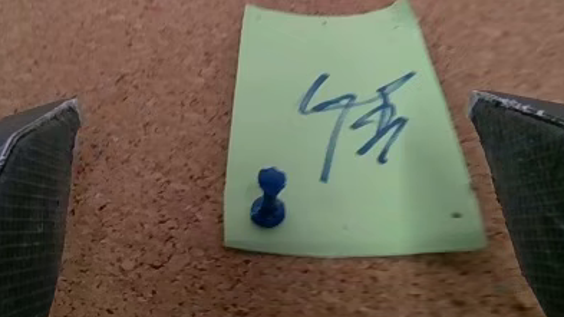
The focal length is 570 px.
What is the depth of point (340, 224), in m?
0.123
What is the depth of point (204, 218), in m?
0.127
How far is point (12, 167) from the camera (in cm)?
7.4
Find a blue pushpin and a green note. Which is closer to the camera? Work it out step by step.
Blue pushpin: pixel (267, 213), depth ≈ 12.3 cm
Green note: pixel (340, 106), depth ≈ 14.6 cm
Compare the depths: 12.3 < 14.6
Closer: blue pushpin
